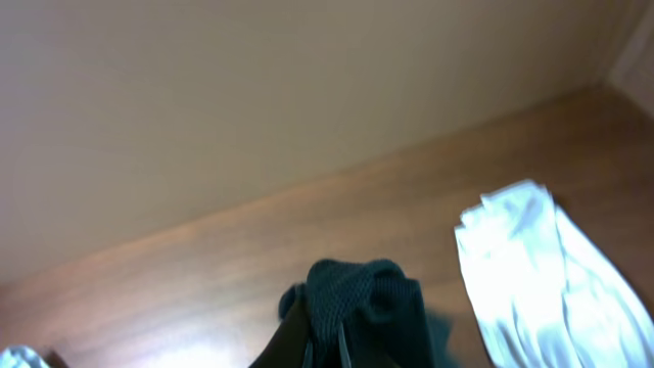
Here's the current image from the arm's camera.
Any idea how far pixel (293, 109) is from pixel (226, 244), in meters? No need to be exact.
0.33 meters
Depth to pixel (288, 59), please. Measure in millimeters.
491 millimeters
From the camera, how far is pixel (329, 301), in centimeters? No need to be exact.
8 centimeters
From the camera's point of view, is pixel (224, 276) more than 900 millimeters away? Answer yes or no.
no
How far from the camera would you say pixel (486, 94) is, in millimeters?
618 millimeters
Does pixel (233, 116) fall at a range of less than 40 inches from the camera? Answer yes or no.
yes
